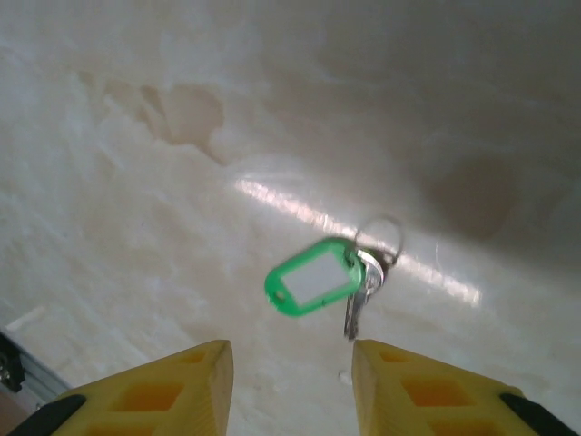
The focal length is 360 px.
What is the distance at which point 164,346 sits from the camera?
0.212 m

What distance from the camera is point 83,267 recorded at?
21.7cm

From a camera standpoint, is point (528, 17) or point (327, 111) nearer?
point (528, 17)

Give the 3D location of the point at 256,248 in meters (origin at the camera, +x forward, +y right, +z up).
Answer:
(0.148, -0.014, -0.011)

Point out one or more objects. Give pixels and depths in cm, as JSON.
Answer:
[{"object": "green-tagged key", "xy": [313, 277], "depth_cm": 14.0}]

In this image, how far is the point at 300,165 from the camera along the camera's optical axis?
0.124 m

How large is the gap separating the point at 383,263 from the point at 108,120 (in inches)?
5.16

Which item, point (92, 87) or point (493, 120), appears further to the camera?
point (92, 87)

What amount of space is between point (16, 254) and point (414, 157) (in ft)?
0.910

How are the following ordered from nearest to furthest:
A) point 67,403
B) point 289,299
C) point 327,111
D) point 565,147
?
point 67,403
point 565,147
point 327,111
point 289,299

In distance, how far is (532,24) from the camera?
3.23 inches

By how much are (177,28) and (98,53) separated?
4.3cm

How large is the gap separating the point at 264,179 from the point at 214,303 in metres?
0.075

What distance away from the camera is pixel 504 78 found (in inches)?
3.48

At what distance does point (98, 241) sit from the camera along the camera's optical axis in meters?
0.198

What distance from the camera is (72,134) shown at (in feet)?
0.562

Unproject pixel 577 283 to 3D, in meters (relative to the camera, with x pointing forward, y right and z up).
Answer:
(0.100, 0.081, -0.017)

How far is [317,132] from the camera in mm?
116
